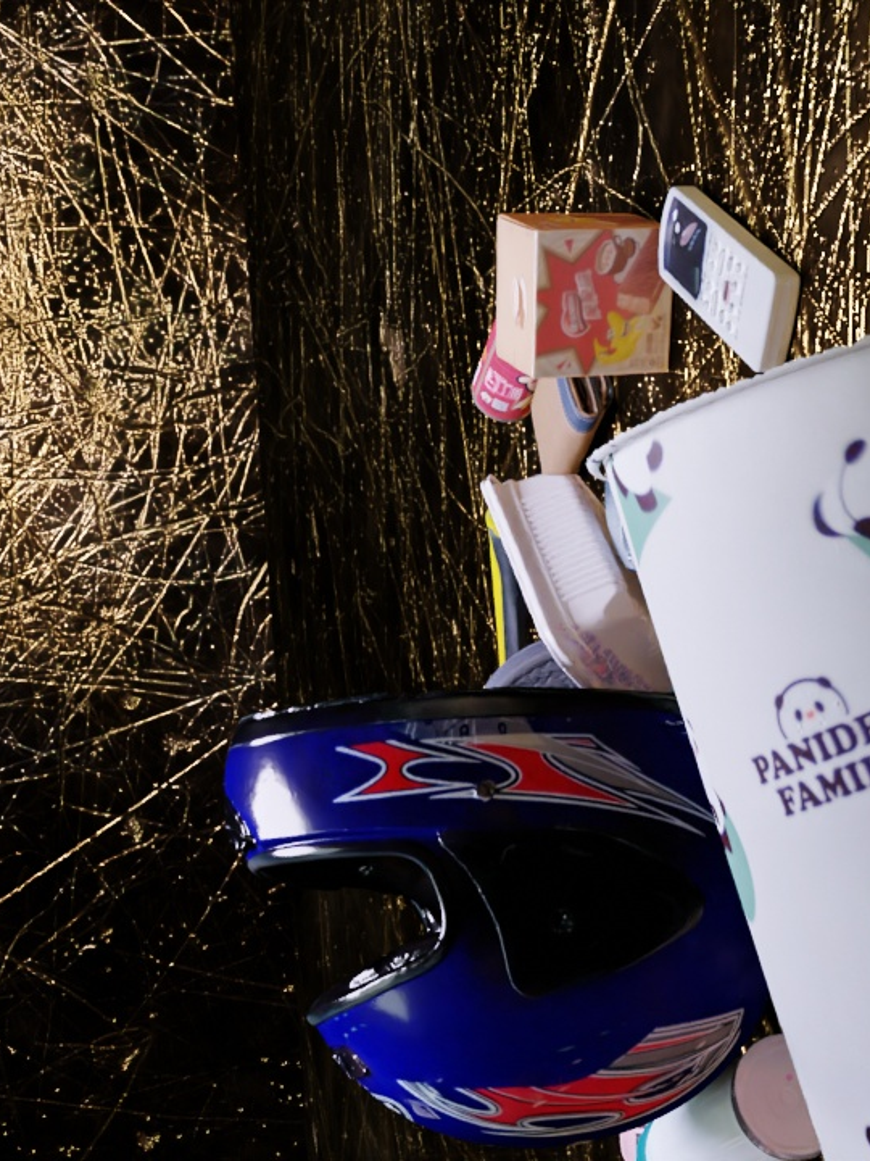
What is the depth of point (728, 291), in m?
0.828
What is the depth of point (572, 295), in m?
0.907
